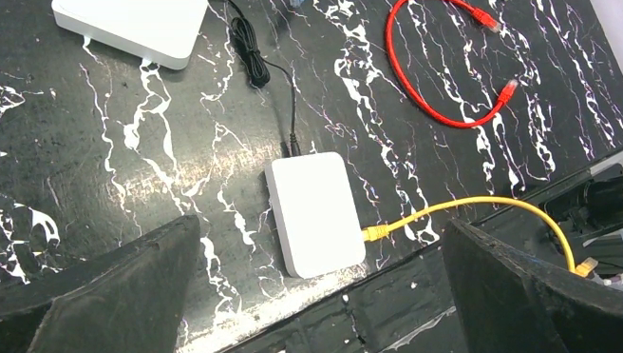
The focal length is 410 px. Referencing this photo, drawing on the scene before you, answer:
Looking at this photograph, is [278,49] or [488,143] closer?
[278,49]

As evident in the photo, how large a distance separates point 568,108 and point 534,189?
0.520 ft

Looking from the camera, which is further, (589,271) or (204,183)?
(589,271)

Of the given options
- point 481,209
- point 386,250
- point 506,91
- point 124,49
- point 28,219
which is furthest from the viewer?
point 506,91

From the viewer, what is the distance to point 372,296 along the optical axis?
38.9 cm

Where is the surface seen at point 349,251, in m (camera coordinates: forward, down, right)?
(0.360, 0.066, 0.033)

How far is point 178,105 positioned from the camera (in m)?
0.354

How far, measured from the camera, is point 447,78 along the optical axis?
1.614 feet

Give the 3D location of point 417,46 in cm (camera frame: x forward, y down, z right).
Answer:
(48.3, -15.4, 12.6)

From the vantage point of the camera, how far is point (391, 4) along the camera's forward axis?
48.2cm

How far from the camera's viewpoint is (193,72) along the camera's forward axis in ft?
1.201

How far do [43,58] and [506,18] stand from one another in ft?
1.824

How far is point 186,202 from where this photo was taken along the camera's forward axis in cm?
33.8

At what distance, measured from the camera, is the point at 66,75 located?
0.324 m

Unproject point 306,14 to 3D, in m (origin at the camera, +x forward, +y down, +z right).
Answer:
(0.429, -0.168, -0.005)

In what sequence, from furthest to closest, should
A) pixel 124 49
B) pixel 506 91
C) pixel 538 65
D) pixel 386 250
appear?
pixel 538 65
pixel 506 91
pixel 386 250
pixel 124 49

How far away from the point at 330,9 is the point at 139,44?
0.207 m

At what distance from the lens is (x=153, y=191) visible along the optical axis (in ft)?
1.084

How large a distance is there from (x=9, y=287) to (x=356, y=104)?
327 millimetres

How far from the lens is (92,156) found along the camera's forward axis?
0.319 m

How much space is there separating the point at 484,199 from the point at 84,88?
39.6cm

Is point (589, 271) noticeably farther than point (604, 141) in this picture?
No

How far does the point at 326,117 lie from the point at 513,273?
329mm
